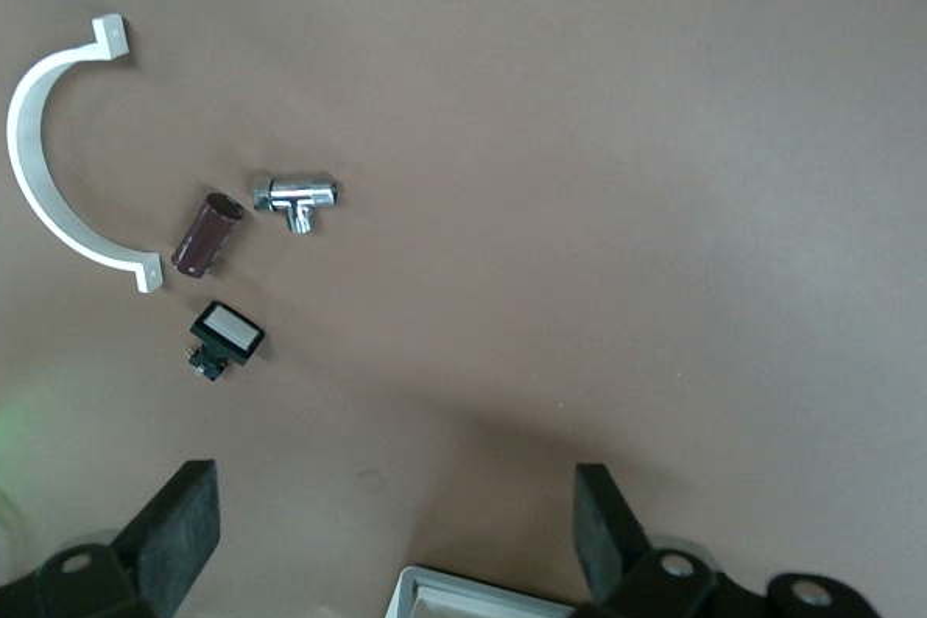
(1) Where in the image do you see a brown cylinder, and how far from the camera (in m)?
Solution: (204, 234), 0.438 m
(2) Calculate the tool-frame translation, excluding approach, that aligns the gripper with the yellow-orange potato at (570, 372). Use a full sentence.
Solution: I don't see the yellow-orange potato anywhere in the frame.
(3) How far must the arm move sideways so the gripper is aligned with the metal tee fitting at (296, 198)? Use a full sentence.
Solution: The side-to-side move that centers the gripper on the metal tee fitting at (296, 198) is 0.087 m to the left.
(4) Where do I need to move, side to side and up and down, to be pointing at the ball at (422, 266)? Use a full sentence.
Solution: I can't see the ball here.
